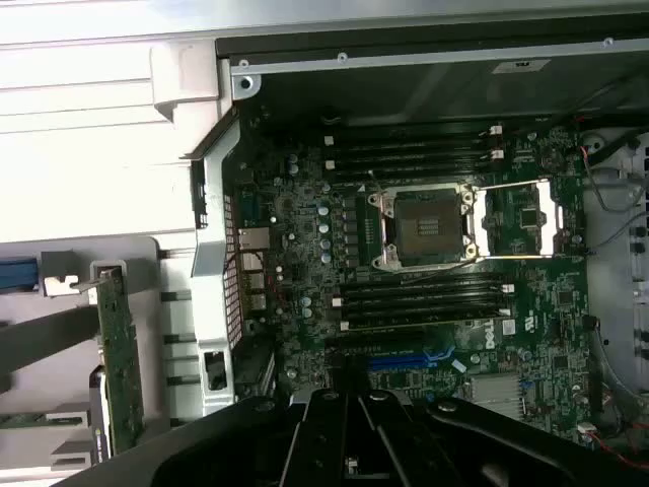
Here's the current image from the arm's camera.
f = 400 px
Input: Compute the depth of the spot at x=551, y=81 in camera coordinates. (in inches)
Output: 10.8
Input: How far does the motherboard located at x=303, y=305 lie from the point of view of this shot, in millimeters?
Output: 348
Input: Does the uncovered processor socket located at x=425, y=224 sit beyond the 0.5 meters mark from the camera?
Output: No
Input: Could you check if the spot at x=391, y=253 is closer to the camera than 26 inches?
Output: Yes
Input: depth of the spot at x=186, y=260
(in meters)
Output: 0.369
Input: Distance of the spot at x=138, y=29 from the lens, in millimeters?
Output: 360
